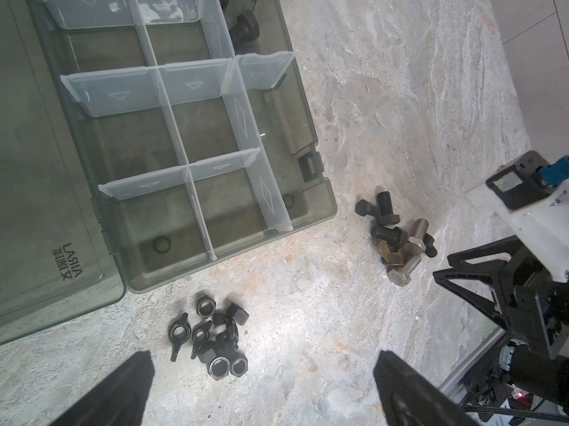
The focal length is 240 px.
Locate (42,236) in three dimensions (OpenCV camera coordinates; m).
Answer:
(-0.201, 0.018, 0.179)

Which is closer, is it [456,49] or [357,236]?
[357,236]

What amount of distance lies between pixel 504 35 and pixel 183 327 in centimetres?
77.9

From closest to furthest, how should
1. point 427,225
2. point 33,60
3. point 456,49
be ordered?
point 33,60 < point 427,225 < point 456,49

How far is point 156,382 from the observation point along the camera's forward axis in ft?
0.670

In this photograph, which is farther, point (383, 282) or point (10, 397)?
point (383, 282)

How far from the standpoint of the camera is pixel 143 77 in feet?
0.589

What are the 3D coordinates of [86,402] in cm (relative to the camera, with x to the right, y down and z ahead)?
(-5.5, 4.9, 5.9)

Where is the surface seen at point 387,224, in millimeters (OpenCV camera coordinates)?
(131, 15, 320)

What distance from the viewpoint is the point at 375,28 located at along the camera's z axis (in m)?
0.361

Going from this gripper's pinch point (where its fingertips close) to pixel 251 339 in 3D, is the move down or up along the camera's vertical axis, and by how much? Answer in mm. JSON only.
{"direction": "down", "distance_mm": 71}

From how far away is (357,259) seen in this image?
313mm

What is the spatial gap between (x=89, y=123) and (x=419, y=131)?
416 millimetres

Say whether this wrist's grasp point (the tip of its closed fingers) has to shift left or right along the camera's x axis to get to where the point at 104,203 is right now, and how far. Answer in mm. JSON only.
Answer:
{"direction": "left", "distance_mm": 125}

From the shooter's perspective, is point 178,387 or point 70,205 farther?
point 178,387

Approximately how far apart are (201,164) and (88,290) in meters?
0.142

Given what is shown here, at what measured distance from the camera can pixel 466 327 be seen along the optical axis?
38.9 cm

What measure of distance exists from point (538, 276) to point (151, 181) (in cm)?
32.1

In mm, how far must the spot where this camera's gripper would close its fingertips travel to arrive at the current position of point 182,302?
161

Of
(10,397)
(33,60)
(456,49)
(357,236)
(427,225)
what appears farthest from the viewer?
(456,49)

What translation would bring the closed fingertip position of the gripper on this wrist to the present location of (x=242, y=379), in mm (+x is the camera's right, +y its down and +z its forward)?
(-36, 107, 147)

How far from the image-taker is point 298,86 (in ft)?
0.798

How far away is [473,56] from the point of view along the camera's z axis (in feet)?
1.488

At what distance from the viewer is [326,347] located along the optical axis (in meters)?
0.283

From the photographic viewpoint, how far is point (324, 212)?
0.844ft

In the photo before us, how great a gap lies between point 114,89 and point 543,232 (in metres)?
0.353

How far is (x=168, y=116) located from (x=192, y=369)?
0.729ft
